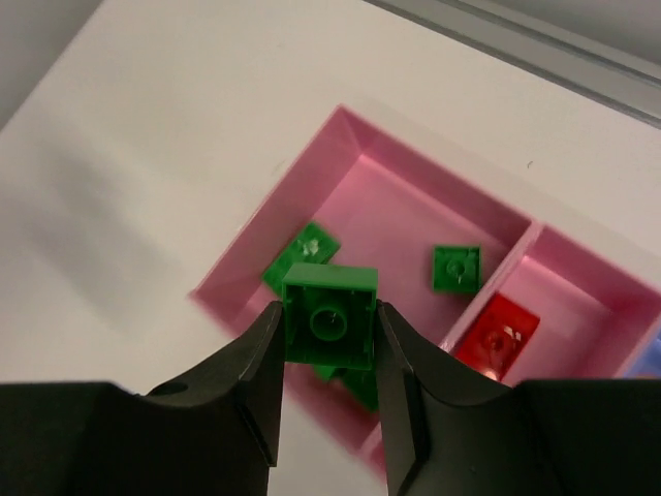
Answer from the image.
Toward which side of the frame must the green lego brick at x=328, y=300 be moved to get to the small green brick at x=458, y=266? Select left or right.
A. left
B. right

B

Moving the green lego brick at x=328, y=300 so it sits at the small green brick at x=458, y=266: farther from the camera, or closer to the camera?
A. closer
B. farther

B

Is the small green brick at x=458, y=266 narrow enough to fit between gripper fingers opened all the way to 2 cm?
A. No
B. Yes

A

